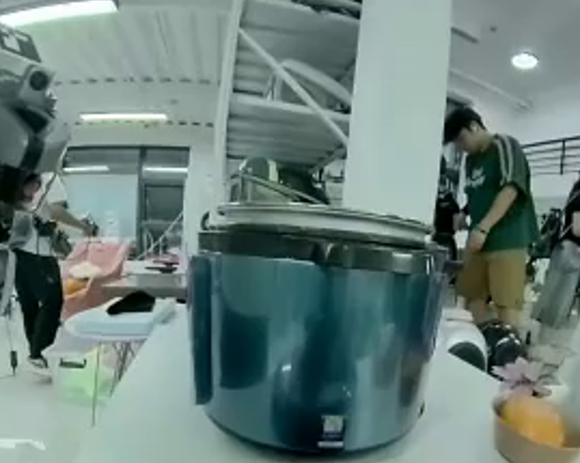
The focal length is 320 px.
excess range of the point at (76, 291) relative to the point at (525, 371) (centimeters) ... 235
